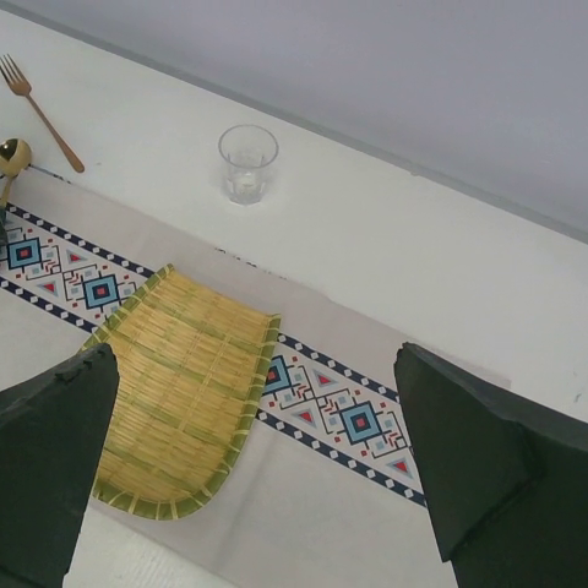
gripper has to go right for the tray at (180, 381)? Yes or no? no
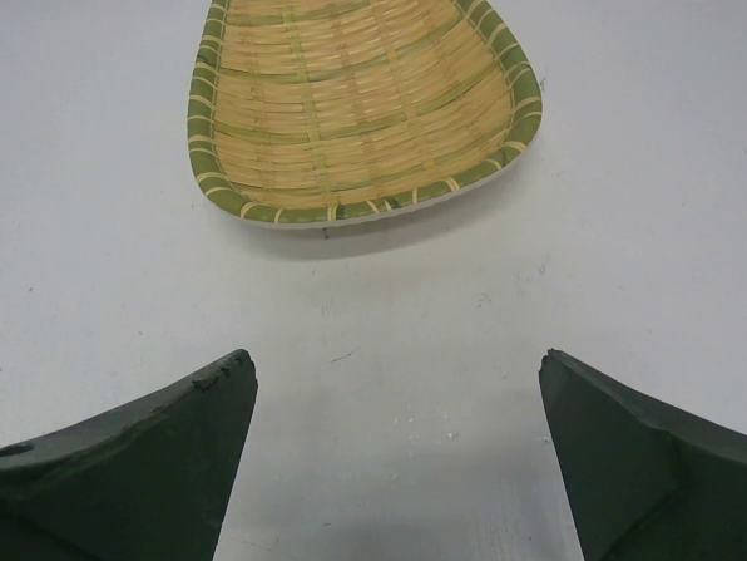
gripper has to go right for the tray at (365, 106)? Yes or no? no
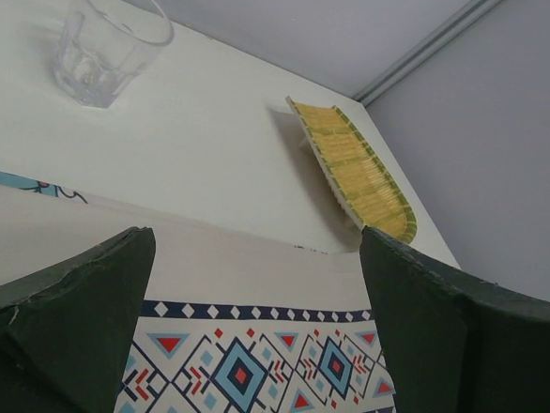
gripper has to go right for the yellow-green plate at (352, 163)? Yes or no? yes
